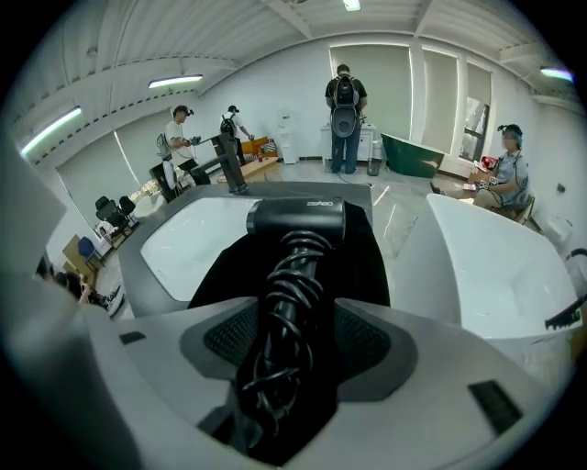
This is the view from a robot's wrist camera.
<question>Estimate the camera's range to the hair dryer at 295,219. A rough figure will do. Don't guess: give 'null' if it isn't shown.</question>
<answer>13 cm</answer>
